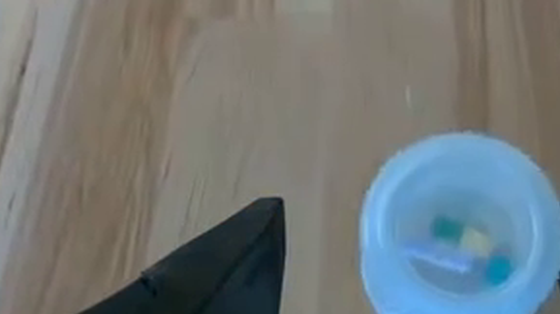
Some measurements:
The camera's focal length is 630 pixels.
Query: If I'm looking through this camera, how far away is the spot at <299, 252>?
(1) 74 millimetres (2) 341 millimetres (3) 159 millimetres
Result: (3) 159 millimetres
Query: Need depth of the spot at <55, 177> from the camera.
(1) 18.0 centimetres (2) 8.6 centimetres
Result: (1) 18.0 centimetres
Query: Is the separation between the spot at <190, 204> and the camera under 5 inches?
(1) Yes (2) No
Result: (2) No
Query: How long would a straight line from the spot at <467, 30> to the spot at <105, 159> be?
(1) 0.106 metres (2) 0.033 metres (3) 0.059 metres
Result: (1) 0.106 metres
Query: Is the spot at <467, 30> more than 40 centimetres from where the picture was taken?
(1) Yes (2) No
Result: (2) No
